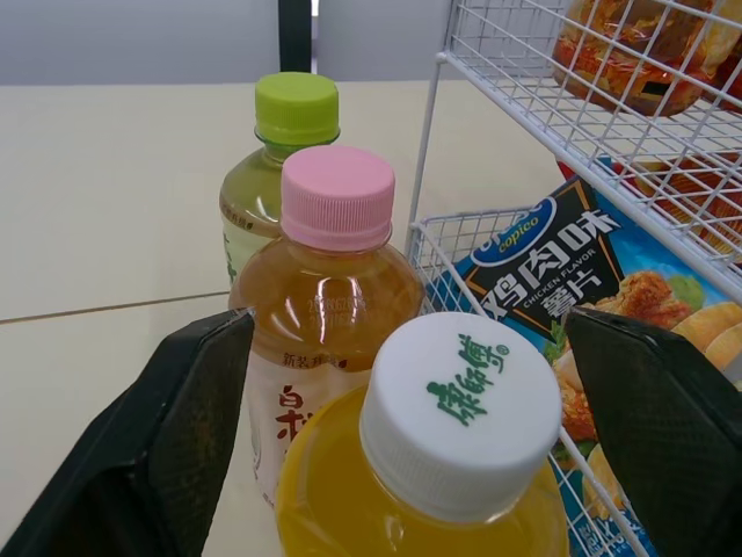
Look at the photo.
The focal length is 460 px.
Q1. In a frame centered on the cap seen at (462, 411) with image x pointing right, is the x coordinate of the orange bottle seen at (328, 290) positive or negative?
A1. negative

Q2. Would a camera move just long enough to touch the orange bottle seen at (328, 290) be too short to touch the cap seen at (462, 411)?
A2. no

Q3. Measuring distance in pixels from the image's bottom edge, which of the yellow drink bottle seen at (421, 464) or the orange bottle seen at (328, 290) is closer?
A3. the yellow drink bottle

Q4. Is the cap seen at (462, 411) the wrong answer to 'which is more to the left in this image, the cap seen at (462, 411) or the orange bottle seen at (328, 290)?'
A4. yes

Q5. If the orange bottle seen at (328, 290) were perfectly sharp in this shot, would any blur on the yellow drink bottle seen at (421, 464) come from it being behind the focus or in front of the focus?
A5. in front of the focus

